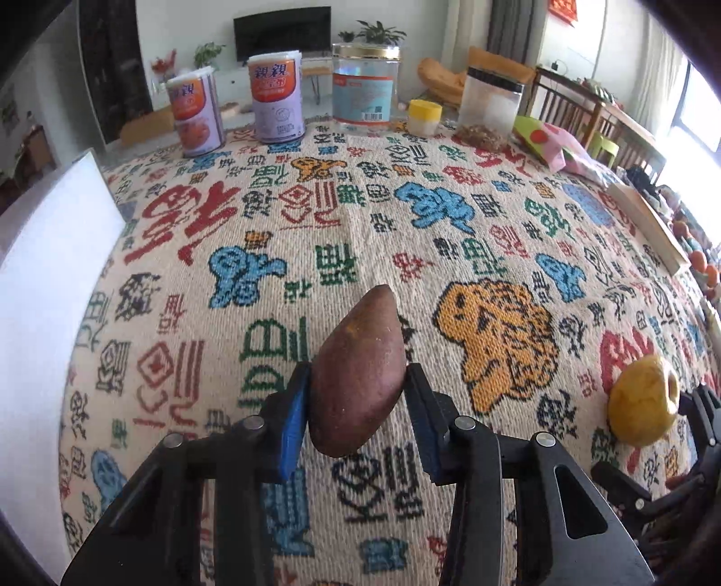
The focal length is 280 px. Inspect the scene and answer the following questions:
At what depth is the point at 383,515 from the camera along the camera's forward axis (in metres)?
0.102

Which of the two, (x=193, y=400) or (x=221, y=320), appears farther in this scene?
(x=221, y=320)

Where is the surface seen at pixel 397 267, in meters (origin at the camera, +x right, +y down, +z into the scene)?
(0.028, -0.021, 0.189)

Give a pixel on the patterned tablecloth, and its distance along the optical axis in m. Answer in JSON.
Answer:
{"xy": [315, 226], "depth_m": 0.210}

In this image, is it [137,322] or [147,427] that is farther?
[137,322]

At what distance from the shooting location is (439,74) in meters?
1.376

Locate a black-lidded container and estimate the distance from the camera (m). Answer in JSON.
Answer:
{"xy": [491, 104], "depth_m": 0.279}

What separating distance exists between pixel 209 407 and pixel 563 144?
515 mm

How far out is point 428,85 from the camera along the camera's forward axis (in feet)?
4.510

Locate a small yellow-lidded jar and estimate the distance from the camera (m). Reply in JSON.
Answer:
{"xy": [424, 116], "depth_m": 0.305}

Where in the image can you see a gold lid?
[367, 52]

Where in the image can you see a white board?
(49, 270)

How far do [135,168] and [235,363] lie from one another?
15.65 inches

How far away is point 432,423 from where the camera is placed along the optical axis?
7.6cm

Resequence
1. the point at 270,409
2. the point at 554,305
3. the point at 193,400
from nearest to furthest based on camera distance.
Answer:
1. the point at 270,409
2. the point at 193,400
3. the point at 554,305

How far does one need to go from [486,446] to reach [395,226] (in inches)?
7.02

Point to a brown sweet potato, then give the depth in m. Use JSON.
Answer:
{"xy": [358, 378], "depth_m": 0.096}

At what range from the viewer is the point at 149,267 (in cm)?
18.2

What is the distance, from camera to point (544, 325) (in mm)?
163

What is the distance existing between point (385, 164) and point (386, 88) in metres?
0.114

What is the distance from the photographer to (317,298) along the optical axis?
0.172 metres

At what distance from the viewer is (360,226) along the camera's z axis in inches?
8.27

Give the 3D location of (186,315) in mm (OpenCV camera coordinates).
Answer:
(-113, 11, 160)
